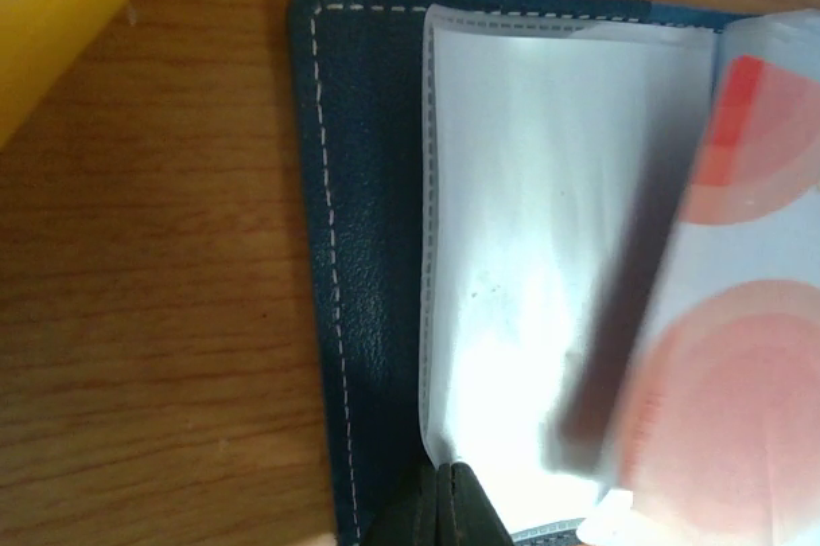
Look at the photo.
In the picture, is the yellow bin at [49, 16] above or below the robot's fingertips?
above
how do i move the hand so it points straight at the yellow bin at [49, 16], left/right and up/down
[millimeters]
left 49 and up 77
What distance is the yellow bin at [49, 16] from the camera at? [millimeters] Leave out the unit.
66
